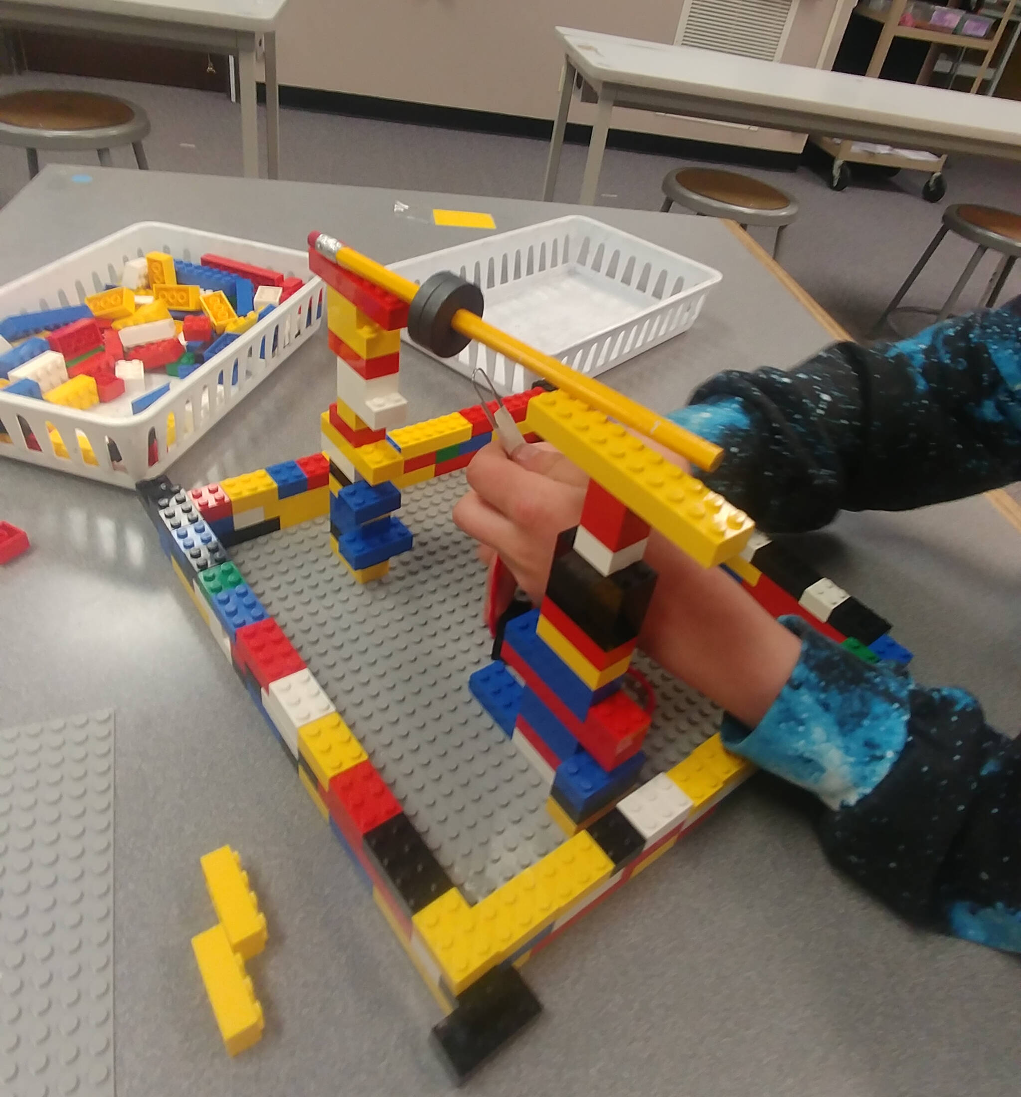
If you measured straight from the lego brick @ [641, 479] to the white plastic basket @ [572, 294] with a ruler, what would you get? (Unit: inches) Somewhere around 18 in.
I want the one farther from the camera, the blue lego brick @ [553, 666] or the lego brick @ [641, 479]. The blue lego brick lies farther out.
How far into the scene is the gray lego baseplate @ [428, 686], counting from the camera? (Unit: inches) Estimated at 15 in.
